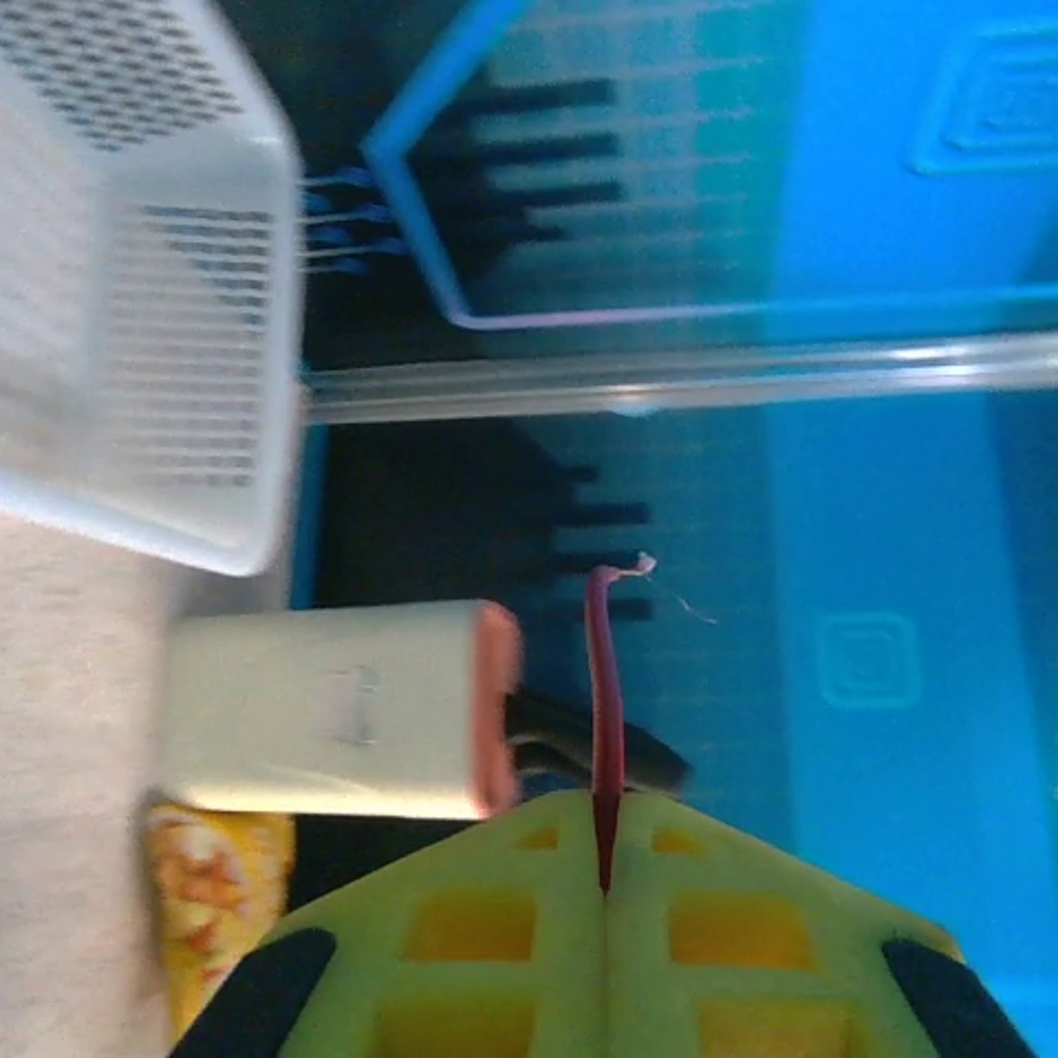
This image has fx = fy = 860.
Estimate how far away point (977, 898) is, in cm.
63.8
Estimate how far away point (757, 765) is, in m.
0.686
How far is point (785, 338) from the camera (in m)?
0.743
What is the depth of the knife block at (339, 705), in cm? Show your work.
Actual size ≈ 12.2 cm
Endpoints: (336, 815), (342, 610)
Apparent size = √((342 − 336)² + (815 − 610)²) = 205 px
Depth = focal length × actual size ÷ apparent size = 860 × 12.2 ÷ 205 = 51.2 cm
